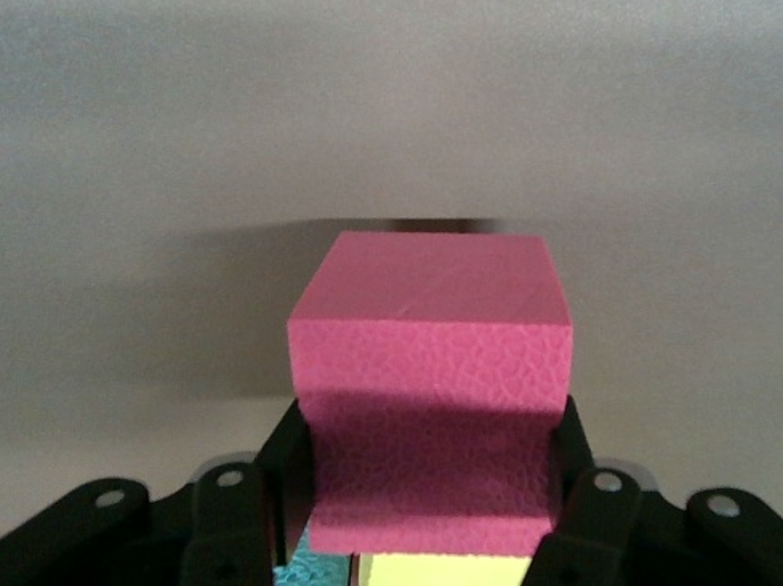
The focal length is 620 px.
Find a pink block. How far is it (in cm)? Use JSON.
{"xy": [431, 338], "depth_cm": 13.0}
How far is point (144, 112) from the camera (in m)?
0.183
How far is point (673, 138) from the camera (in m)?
0.205
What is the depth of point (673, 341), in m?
0.232
